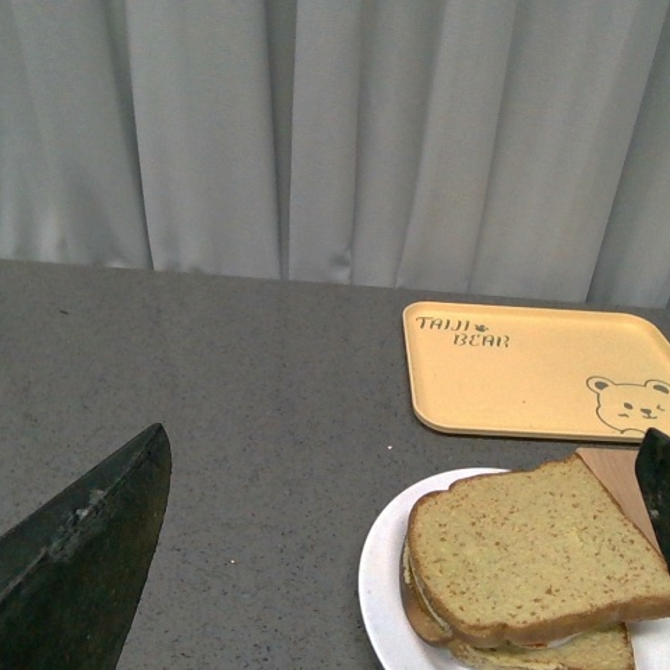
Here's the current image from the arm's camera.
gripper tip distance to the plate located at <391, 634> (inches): 11
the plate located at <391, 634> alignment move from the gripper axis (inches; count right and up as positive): 1, -10
